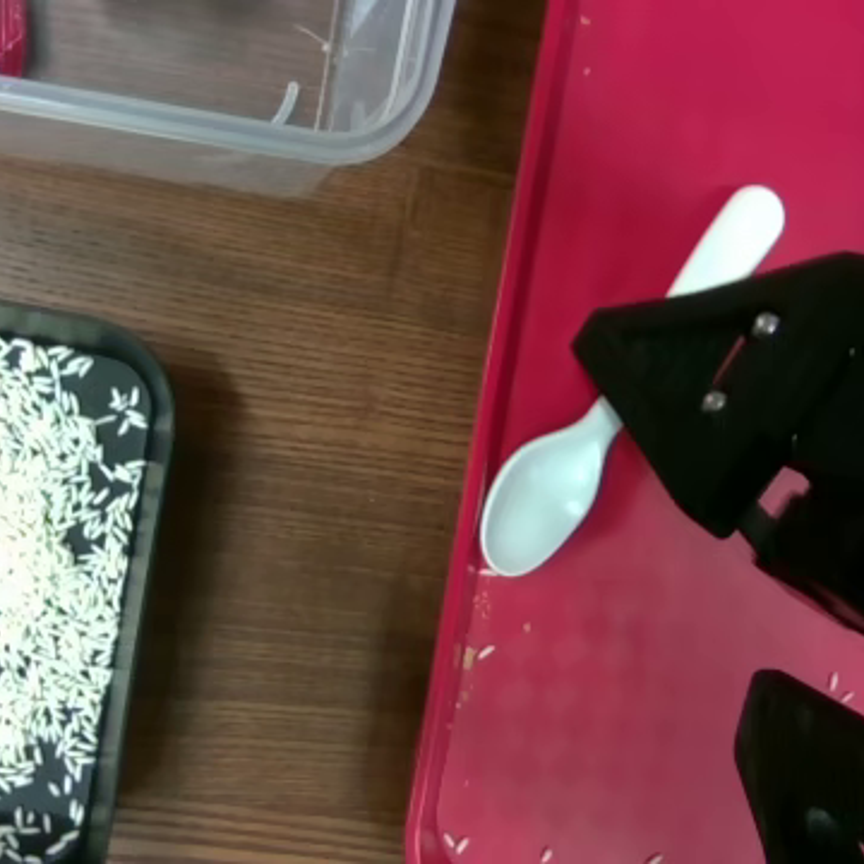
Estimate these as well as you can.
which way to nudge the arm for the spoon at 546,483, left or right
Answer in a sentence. For alignment with the spoon at 546,483, the direction of travel is right.
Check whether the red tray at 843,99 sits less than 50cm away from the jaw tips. Yes
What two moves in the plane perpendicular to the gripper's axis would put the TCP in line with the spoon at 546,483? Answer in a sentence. To center the spoon at 546,483 on the tool axis, the gripper moves 5.9cm right and 5.7cm down.
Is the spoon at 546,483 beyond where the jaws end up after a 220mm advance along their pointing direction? No
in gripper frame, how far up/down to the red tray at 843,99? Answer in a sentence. The TCP, moving up or down in the gripper's frame to center on the red tray at 843,99, needs to go 5.8cm up.
